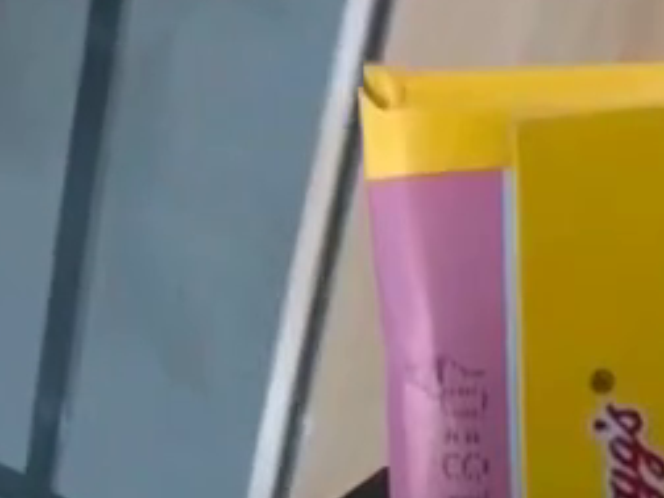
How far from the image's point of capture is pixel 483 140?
6.4 centimetres

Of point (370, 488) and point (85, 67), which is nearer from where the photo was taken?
point (370, 488)

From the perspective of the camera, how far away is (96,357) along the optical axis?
1.418 metres

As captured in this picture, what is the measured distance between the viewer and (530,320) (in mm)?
63

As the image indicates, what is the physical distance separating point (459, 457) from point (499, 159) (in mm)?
23

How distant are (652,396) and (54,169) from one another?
57.22 inches

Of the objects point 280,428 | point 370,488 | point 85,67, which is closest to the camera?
point 370,488

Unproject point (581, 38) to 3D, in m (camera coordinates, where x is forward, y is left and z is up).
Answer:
(0.191, -0.056, 0.048)

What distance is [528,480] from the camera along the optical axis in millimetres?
63

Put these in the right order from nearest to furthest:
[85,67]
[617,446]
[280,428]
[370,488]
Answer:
[617,446], [370,488], [280,428], [85,67]

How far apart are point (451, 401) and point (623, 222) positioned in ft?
0.062

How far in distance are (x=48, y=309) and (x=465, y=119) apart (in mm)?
1476

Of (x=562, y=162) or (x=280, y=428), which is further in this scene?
(x=280, y=428)

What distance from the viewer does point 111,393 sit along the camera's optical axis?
1.406 metres

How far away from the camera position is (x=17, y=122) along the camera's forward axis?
1.480 meters

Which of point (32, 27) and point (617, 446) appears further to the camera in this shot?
point (32, 27)

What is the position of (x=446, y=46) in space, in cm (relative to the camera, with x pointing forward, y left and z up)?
(21.1, -2.8, 4.9)

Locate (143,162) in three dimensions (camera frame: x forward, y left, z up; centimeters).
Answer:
(134.1, 25.9, 12.2)

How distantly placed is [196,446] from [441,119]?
1.306 m

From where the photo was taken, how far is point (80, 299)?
4.685 ft

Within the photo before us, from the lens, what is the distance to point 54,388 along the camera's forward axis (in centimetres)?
147.4

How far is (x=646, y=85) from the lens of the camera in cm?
6.3
